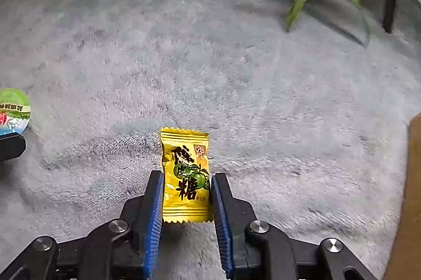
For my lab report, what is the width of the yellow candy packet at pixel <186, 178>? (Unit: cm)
approximately 2.3 cm
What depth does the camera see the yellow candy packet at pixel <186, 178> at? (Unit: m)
approximately 0.120 m
